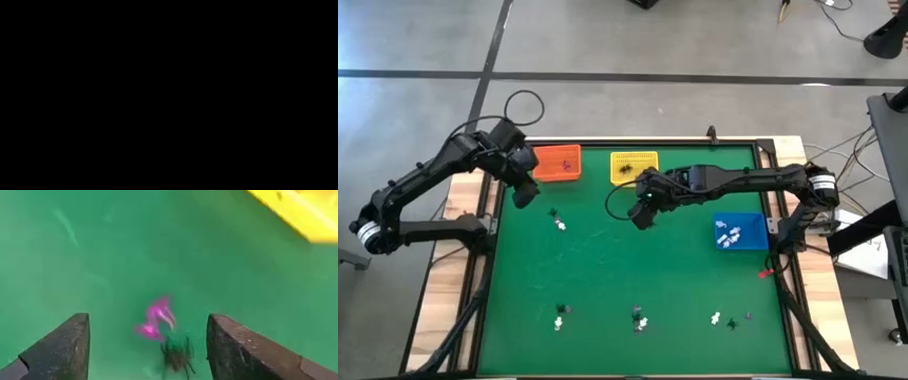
**Question:** Can you tell how far the black spider at (178, 357) is from the camera?
1) 4.5 inches
2) 3.0 inches
3) 9.9 inches
4) 6.7 inches
**Answer:** 3) 9.9 inches

**Question:** Along the viewing direction, how far away is the green tabletop at (0, 246)?
1) 10.3 inches
2) 17.5 inches
**Answer:** 1) 10.3 inches

**Question:** how far away is the purple trinket at (157, 316) from the camera in this shot
1) 7.0 inches
2) 10.1 inches
**Answer:** 2) 10.1 inches

**Question:** Which one is less deep in the scene, the spot at pixel (174, 293) or the spot at pixel (86, 351)?
1) the spot at pixel (174, 293)
2) the spot at pixel (86, 351)
**Answer:** 2) the spot at pixel (86, 351)

